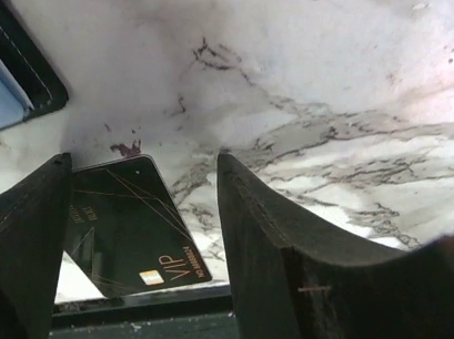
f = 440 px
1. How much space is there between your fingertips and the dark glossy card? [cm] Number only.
4.6
